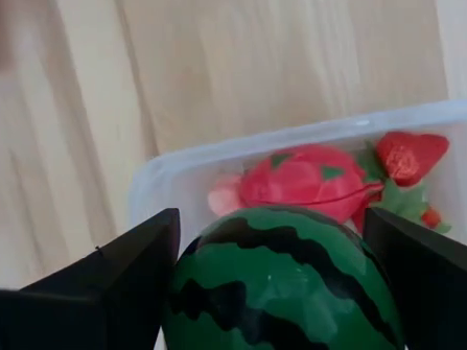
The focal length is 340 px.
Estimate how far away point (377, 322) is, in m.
0.069
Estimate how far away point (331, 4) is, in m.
0.203
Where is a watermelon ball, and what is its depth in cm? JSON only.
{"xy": [280, 287], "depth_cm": 6.8}
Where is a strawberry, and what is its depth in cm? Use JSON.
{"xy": [410, 152], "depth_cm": 17.9}
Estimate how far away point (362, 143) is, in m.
0.210
